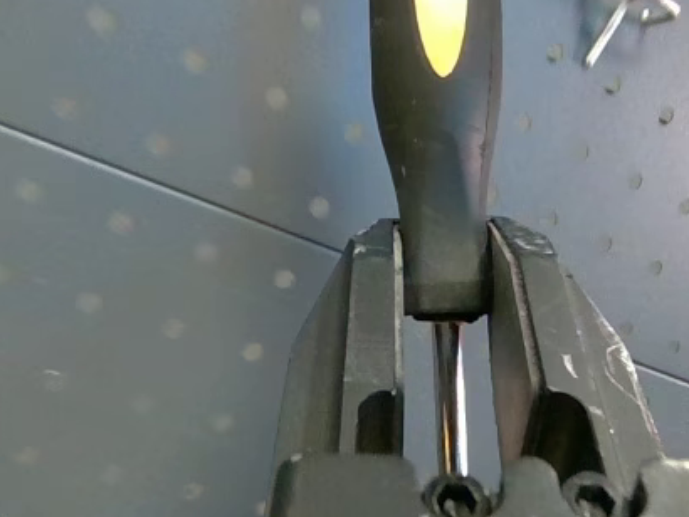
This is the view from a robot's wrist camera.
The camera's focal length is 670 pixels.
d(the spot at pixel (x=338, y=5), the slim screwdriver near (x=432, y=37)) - 7.6 cm
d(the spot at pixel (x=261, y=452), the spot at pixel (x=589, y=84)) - 15.7 cm
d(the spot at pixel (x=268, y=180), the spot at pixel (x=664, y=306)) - 15.3 cm
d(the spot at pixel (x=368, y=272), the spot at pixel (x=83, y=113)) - 11.1 cm
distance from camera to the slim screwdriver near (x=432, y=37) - 11.8 cm
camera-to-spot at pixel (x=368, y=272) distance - 10.7 cm
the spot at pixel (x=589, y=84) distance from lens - 20.5 cm
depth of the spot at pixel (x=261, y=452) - 21.6 cm
